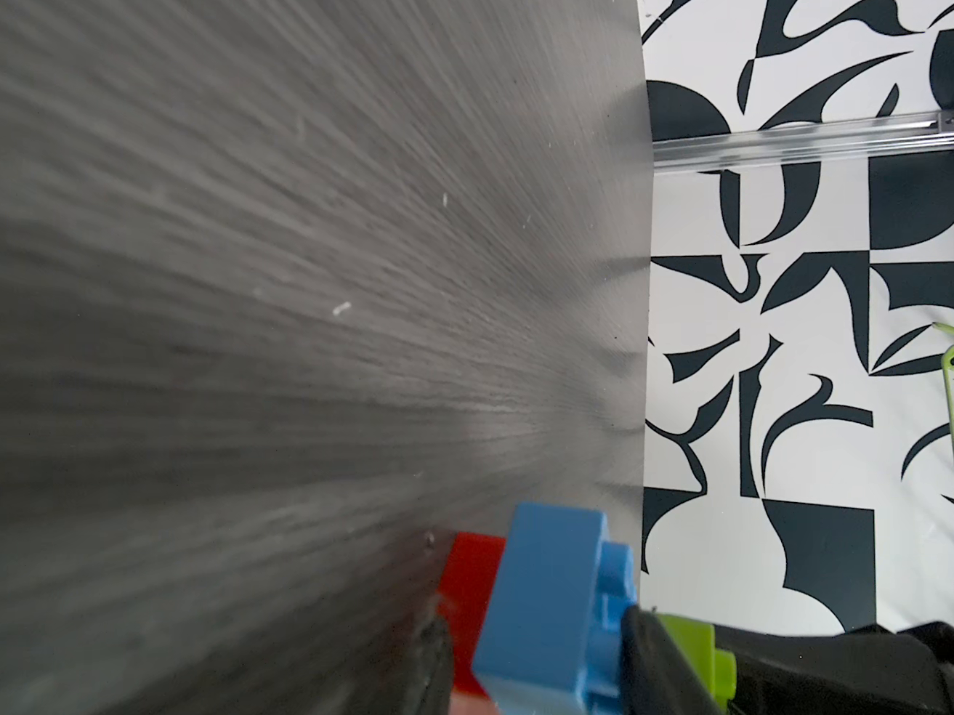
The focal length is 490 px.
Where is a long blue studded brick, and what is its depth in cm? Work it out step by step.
Position in the image: (564, 586)
Edge pixels: (481, 634), (620, 645)
Size in pixels = sqrt((620 - 481)^2 + (645 - 634)^2) = 139 px
Physical size ≈ 2.4 cm
Depth = focal length * physical size / size in pixels = 490 * 2.4 / 139 = 8.5 cm
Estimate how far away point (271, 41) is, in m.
0.061
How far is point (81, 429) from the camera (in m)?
0.044
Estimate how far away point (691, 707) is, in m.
0.068
